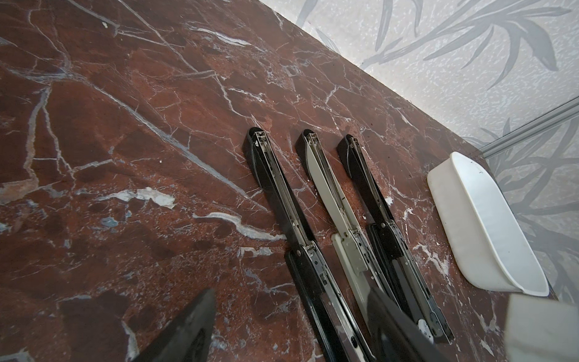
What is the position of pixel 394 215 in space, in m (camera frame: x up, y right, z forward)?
(-0.054, 0.176, 0.347)

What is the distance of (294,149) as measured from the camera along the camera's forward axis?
1.000 ft

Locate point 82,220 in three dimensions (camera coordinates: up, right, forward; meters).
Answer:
(-0.029, -0.159, 0.161)

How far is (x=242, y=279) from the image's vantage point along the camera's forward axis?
0.641ft

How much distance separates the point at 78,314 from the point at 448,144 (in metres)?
0.80

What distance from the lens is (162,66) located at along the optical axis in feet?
0.85

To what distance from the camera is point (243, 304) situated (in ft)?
0.61

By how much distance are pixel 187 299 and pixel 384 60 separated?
66.6cm

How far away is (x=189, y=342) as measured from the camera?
0.241ft

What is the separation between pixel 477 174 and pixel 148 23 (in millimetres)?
668

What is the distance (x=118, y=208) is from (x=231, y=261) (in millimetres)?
104

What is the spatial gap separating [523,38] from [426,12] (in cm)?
26.3

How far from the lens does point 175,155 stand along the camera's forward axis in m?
0.22

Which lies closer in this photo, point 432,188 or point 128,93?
point 128,93

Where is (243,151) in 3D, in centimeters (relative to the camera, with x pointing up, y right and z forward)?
(3.5, -5.7, 26.0)

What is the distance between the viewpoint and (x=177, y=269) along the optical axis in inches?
6.90

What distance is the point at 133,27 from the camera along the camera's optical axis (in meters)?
0.26

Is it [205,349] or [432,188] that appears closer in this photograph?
[205,349]

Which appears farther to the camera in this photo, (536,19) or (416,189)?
(536,19)

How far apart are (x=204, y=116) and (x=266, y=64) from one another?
0.17m

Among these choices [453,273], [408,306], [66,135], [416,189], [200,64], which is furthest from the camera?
[416,189]

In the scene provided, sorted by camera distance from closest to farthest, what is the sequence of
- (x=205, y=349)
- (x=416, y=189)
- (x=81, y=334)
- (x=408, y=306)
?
(x=205, y=349) → (x=81, y=334) → (x=408, y=306) → (x=416, y=189)

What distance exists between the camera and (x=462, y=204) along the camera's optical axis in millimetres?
367
